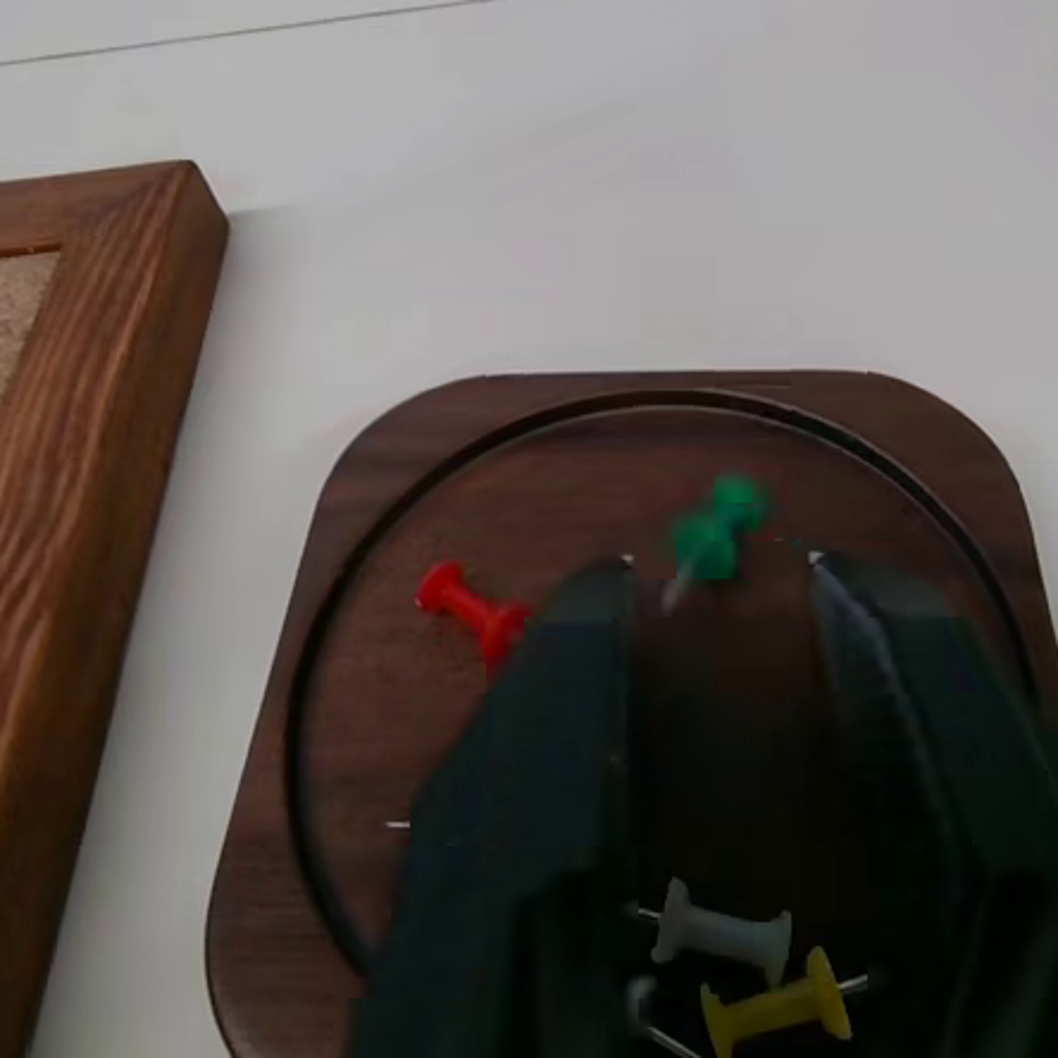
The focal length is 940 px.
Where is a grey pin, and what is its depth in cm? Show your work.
Position in the image: (723, 930)
Edges: (658, 919), (788, 946)
Size in pixels = √((788 - 658)² + (946 - 919)²) = 133 px
Actual size ≈ 1.3 cm
Depth = focal length × actual size / size in pixels = 940 × 1.3 / 133 = 9.2 cm
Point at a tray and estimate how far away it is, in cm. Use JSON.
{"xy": [341, 882], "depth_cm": 9.8}
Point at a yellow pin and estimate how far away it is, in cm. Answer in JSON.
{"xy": [782, 1011], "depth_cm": 8.5}
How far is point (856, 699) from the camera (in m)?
0.085
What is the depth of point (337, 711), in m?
0.109
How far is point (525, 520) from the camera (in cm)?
12.3
